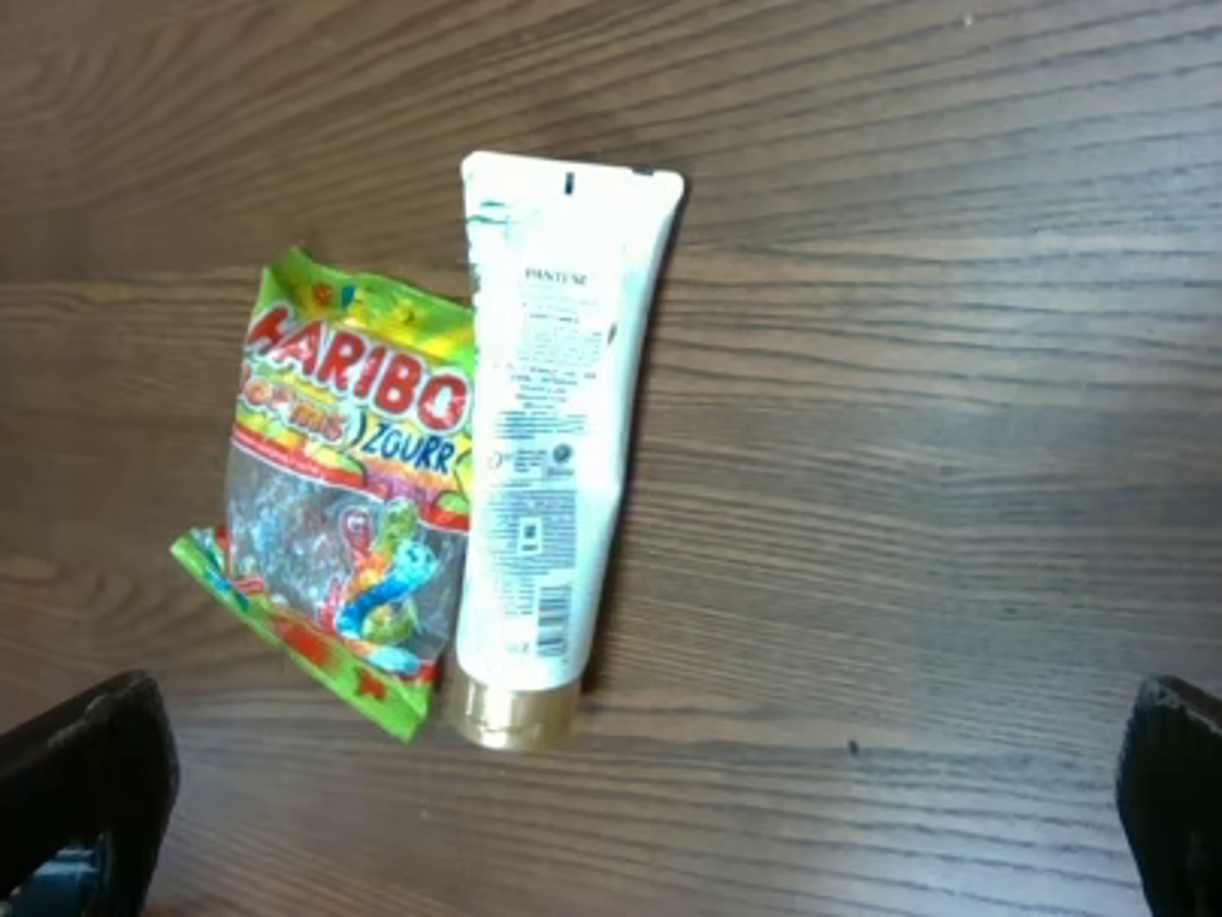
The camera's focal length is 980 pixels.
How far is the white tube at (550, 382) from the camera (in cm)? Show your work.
Real size: about 21.0 cm
Endpoints: (512, 745), (574, 164)
Size in pixels = sqrt((574 - 512)^2 + (745 - 164)^2) = 584 px
Distance = focal length * real size / size in pixels = 980 * 21.0 / 584 = 35.2 cm
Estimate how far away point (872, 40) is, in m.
0.317
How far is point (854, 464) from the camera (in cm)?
33.1
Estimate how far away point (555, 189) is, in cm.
34.6
